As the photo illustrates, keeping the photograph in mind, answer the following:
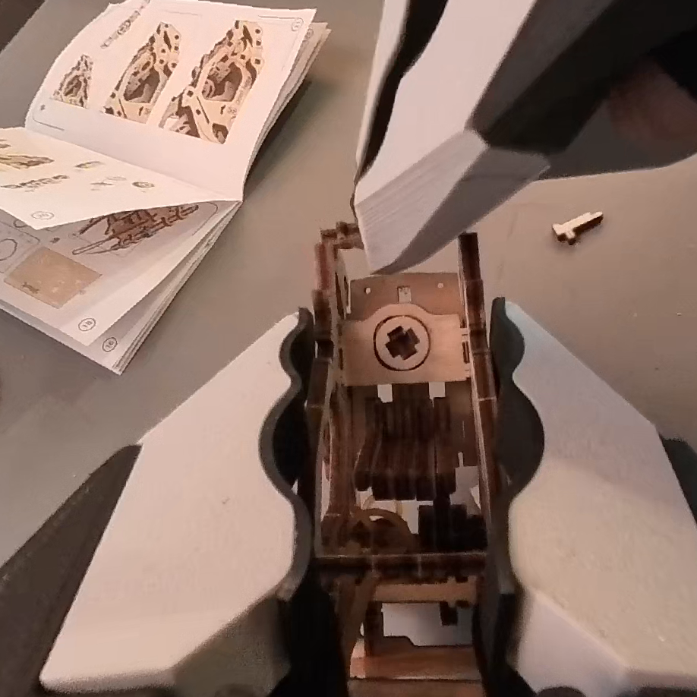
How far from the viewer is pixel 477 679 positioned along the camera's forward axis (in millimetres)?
104

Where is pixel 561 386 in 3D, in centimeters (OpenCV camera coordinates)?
(3.7, 0.7, 10.1)

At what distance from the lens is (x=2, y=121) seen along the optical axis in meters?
0.371

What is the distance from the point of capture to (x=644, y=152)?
10.4 cm

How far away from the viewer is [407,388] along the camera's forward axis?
14.1cm

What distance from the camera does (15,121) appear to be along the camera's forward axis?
0.366 metres

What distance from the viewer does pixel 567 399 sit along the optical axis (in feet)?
0.320

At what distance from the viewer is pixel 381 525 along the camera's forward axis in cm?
12.4

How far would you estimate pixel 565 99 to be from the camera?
0.073 metres

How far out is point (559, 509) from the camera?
3.04 inches
